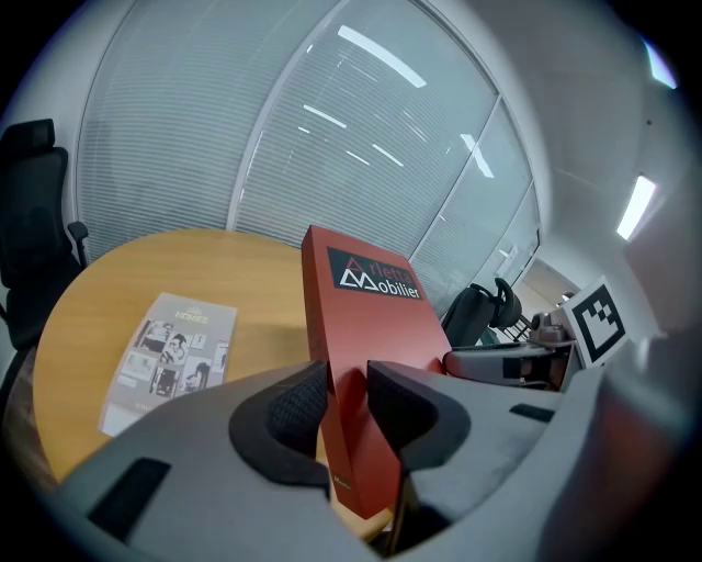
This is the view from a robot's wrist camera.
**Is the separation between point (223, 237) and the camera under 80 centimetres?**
Yes

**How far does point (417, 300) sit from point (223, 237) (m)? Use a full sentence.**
Measured in 3D, the distance from point (223, 237) to point (417, 300) is 0.733 metres.

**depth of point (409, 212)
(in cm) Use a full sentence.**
Point (409, 212) appears at a camera distance of 94.0 centimetres.

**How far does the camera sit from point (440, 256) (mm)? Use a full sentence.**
From where the picture was taken, point (440, 256) is about 1248 millimetres away.

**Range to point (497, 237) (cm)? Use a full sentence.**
The camera sees point (497, 237) at a depth of 140.0 centimetres.

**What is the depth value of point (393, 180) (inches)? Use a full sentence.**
The camera sees point (393, 180) at a depth of 31.3 inches.

